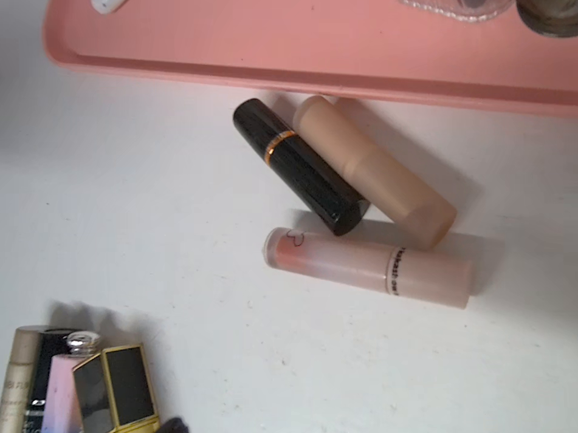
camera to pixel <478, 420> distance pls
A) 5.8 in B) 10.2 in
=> A
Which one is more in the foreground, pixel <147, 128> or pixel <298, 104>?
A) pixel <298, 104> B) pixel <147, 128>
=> A
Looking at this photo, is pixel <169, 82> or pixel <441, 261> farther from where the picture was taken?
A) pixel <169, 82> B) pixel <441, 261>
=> A
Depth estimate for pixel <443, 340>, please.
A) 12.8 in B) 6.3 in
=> B
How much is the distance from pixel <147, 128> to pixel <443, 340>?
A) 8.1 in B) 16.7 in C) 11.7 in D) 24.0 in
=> A
